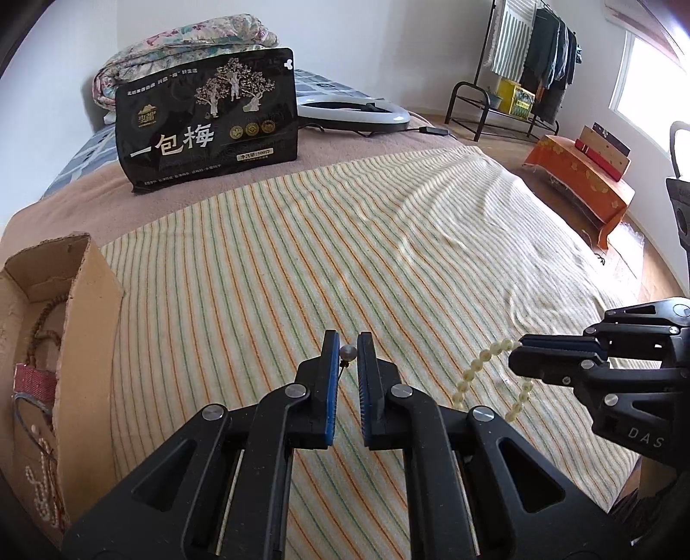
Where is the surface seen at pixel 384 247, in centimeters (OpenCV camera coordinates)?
(3.2, -2.1, 22.4)

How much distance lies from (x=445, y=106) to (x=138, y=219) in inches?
88.54

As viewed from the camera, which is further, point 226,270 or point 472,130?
point 472,130

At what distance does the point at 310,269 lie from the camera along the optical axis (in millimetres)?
200

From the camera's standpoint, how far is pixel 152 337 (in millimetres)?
145

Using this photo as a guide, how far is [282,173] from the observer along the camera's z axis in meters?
0.297

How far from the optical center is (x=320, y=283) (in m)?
0.192

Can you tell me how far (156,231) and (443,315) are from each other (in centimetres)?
26.8

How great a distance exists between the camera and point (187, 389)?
0.129m

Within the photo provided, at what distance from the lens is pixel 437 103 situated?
5.616 ft

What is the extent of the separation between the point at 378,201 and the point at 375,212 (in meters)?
0.018

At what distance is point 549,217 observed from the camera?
0.315 metres

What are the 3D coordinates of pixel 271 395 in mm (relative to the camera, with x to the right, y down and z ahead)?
(-23, 38, 74)

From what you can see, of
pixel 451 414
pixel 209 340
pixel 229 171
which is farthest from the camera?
pixel 229 171

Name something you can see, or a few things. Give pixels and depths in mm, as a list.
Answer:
- small grey bead earring (348, 352): 118 mm

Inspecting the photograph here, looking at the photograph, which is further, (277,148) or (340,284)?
(277,148)

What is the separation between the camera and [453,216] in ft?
0.893

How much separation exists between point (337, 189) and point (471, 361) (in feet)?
0.688
